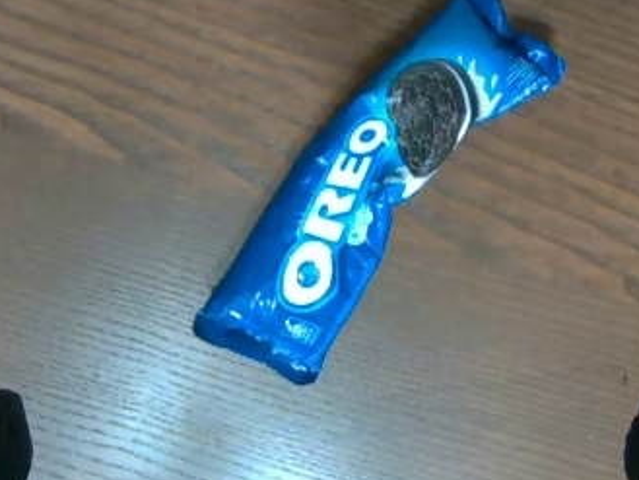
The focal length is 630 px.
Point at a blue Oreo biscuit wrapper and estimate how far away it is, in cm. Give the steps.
Position in the image: (472, 67)
Edge pixels: (239, 350), (507, 23)
Apparent span = √((507 - 239)² + (350 - 23)²) = 423 px
Actual span ≈ 18.5 cm
Depth = focal length × actual span / apparent span = 630 × 18.5 / 423 = 27.6 cm
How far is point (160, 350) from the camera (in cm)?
29.8
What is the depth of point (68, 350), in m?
0.297
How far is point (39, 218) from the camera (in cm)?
29.3
